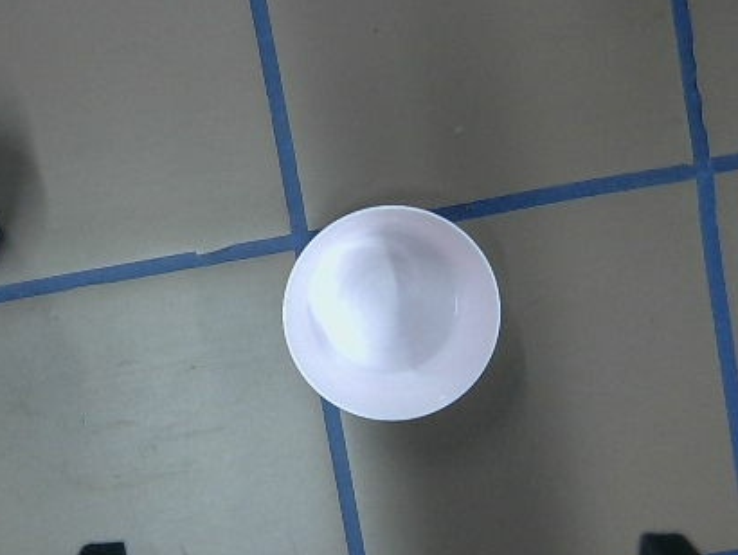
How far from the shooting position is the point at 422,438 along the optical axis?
0.516 metres

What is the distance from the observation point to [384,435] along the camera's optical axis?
0.515 m

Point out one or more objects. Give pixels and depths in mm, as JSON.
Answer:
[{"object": "pale pink-white bowl", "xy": [393, 309], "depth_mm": 505}]

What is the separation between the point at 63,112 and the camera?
0.487 meters

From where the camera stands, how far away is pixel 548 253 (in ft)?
1.663

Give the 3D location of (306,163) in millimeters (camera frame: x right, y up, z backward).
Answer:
(-37, 68, -496)

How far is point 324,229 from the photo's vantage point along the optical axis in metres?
0.500

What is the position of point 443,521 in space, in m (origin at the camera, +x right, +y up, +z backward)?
(0.046, -0.150, -0.522)

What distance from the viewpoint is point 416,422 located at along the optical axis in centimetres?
51.5

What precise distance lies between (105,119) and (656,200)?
0.331 metres

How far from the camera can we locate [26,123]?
19.18 inches

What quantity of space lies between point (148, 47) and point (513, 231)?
24.3 cm

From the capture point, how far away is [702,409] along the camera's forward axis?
0.521 meters

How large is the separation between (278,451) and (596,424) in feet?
0.638

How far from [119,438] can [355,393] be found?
15.2 cm
